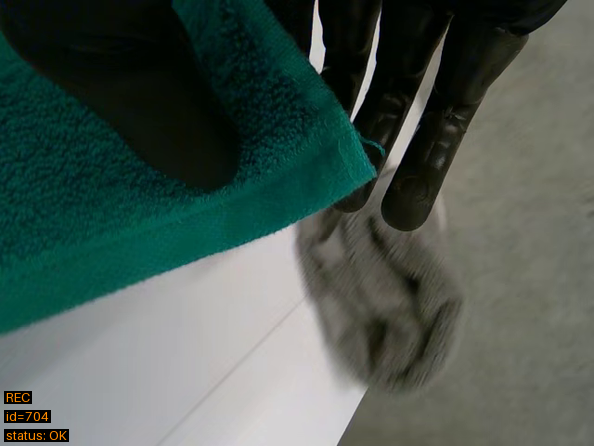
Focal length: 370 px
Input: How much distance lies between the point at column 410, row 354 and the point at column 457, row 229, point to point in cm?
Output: Approx. 44.8 cm.
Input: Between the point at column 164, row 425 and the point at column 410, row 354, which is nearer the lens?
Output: The point at column 164, row 425.
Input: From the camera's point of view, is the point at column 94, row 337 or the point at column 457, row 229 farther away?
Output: The point at column 457, row 229.
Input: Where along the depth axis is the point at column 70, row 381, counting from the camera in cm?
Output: Approx. 15.1 cm.
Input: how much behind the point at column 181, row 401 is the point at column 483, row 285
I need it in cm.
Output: Approx. 47.8 cm.
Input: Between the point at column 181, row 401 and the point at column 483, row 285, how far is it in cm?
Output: Approx. 62.8 cm.
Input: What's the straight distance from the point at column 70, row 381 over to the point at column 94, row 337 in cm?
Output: Approx. 1.9 cm.
